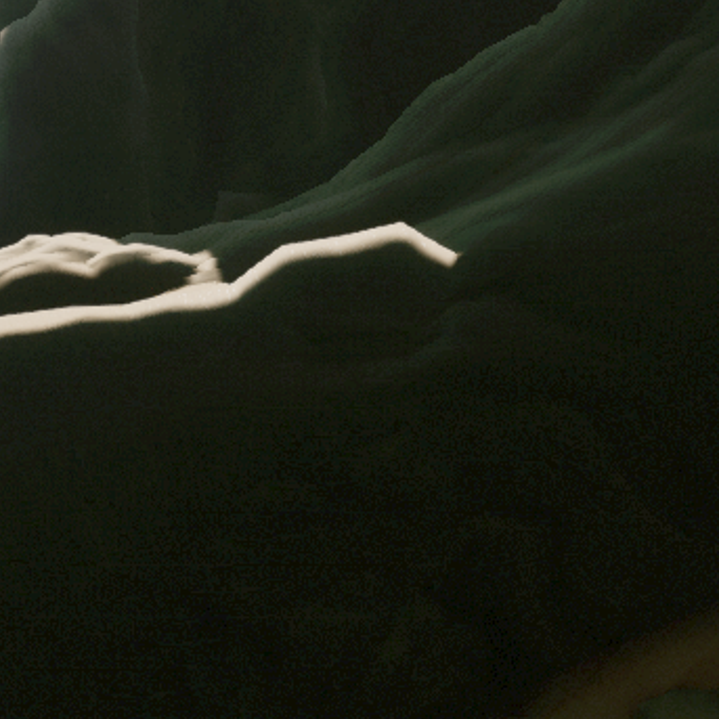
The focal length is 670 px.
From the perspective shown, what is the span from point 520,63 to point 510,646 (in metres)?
10.5

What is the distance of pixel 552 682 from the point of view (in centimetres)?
985

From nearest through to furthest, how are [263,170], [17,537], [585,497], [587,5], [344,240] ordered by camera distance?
[344,240], [17,537], [585,497], [587,5], [263,170]

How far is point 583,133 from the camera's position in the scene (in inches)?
403

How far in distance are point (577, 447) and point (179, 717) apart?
6.12m

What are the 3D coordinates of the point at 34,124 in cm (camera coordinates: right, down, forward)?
(-1210, -861, 2492)

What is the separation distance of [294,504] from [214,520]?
0.96 metres

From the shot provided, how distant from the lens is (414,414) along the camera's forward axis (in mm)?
8399

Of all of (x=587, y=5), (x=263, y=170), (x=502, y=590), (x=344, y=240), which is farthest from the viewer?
(x=263, y=170)

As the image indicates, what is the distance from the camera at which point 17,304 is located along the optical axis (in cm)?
979

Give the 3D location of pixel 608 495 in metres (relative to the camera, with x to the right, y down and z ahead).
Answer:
(3.22, 1.81, 8.85)

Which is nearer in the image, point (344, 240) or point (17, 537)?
point (344, 240)

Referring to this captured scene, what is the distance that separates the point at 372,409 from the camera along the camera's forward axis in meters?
8.20

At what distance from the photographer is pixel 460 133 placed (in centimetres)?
1310

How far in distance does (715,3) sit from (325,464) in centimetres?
899

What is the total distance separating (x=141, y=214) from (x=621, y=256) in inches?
889

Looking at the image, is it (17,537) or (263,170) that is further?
(263,170)

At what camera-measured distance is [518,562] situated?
31.7ft

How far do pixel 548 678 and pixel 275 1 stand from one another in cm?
2382

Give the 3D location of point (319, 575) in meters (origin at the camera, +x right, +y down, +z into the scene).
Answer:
(-0.52, 2.75, 8.27)

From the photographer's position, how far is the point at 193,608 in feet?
26.6

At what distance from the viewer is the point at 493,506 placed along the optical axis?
9362 mm
